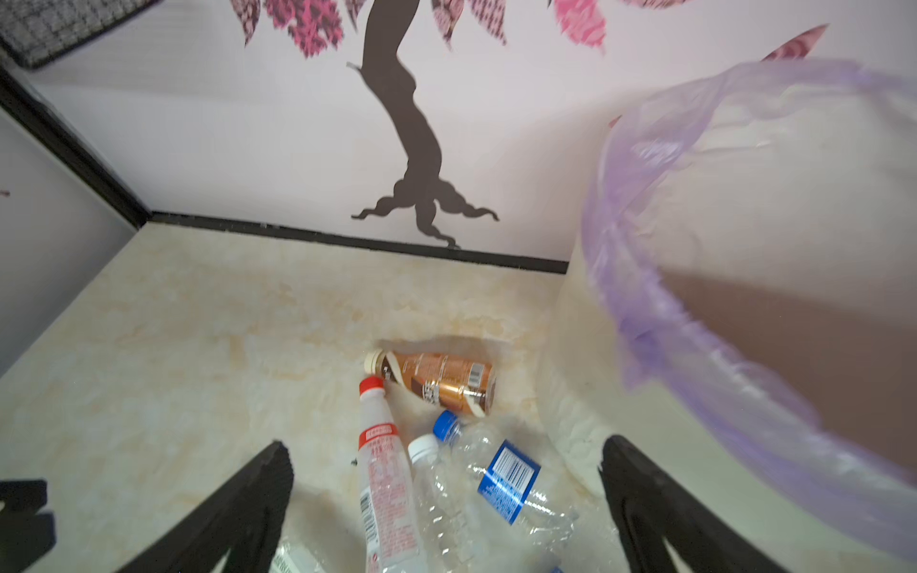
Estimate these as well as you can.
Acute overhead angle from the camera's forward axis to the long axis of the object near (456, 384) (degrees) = 72
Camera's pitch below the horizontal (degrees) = 56
